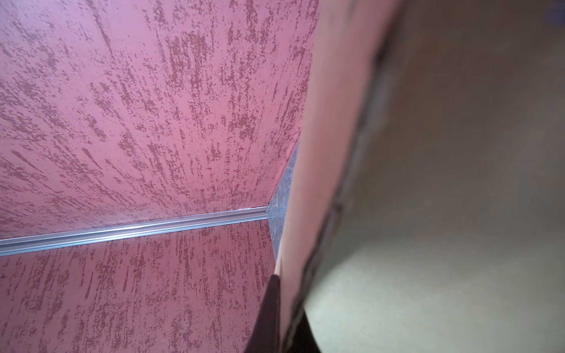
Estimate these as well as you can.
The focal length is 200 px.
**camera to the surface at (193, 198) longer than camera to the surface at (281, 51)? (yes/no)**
yes

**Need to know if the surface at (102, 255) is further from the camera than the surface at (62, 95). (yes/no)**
yes

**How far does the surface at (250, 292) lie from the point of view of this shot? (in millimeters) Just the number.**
642

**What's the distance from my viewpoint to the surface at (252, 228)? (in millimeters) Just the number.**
747

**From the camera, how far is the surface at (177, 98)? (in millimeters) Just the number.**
299

